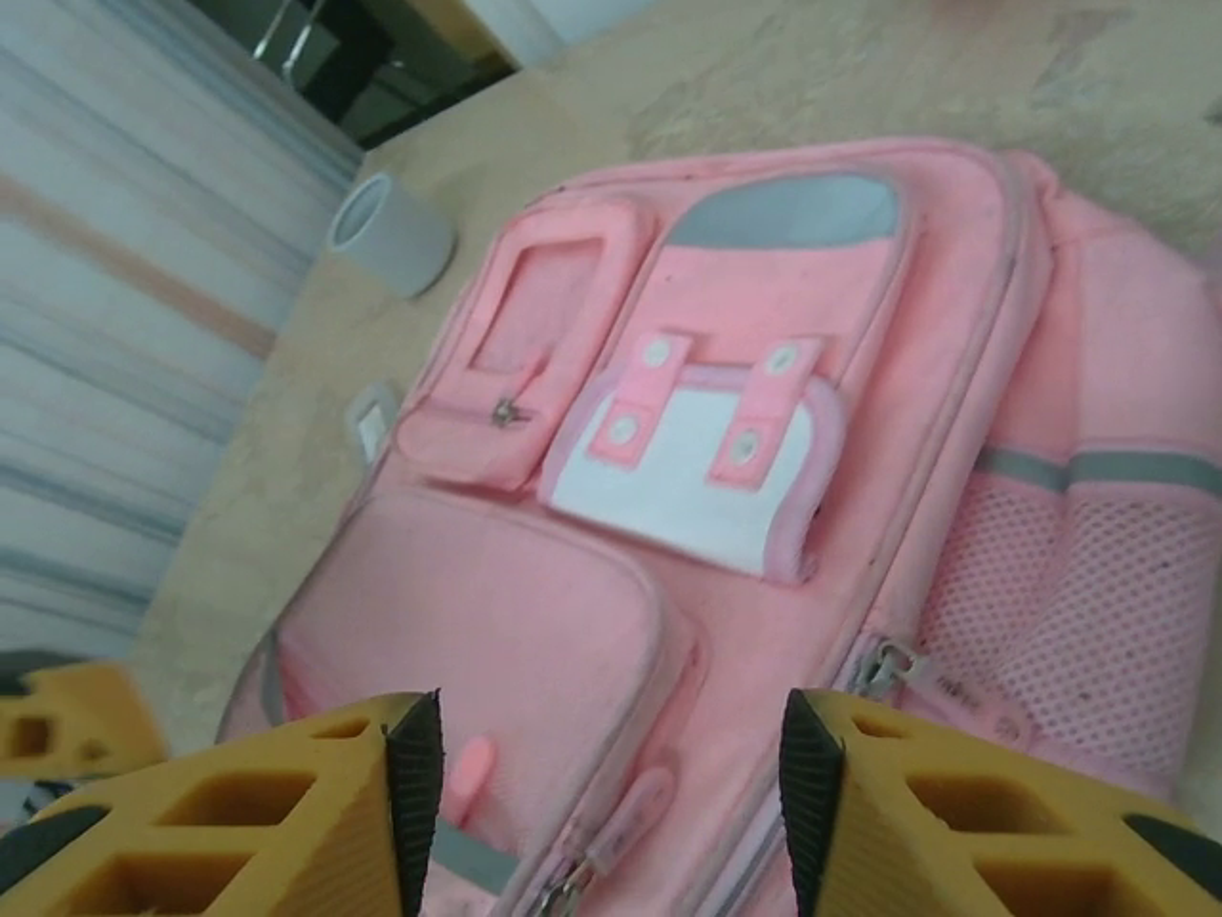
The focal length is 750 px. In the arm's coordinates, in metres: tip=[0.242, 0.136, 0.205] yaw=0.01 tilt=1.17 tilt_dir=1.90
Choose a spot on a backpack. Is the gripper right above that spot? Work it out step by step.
Backpack: pixel (854, 419)
Where the gripper would land: (931, 841)
Gap right in the image ≈ 0.005 m (as if seen from straight overhead; perspective puts the point's pixel left of the landing spot)
Gap up in the image ≈ 0.118 m
Image right, in the arm's axes = (cos(yaw), sin(yaw)) = (cos(0.01), sin(0.01)) = (1.000, 0.010)
Image up, in the arm's axes = (-sin(yaw), cos(yaw)) = (-0.010, 1.000)
Move = gap right × image right + gap up × image up = 0.005 × (1.000, 0.010) + 0.118 × (-0.010, 1.000) = (0.004, 0.118) m
Goal = tip + move = (0.242, 0.136) + (0.004, 0.118) = (0.246, 0.254) m
Length of the move = √(0.004² + 0.118²) = 0.118 m
Lined up (within 0.02 m)? 0.118 ≥ 0.02, so no
